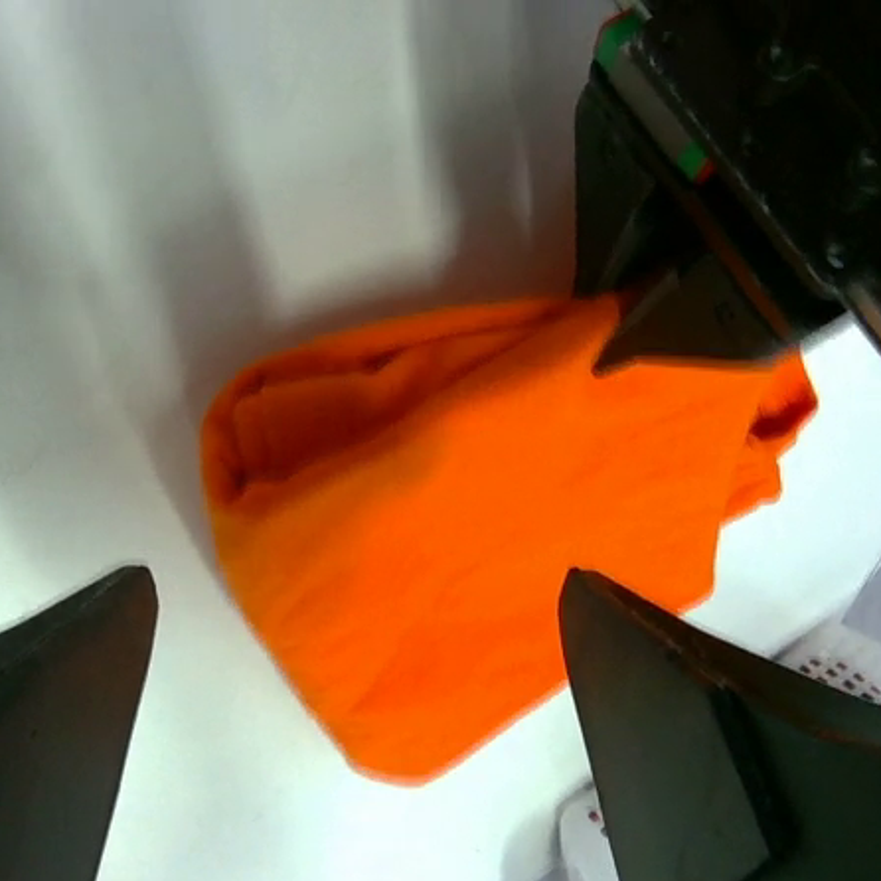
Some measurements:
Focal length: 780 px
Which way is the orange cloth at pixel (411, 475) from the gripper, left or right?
Right
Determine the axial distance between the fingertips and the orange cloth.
0.055 m
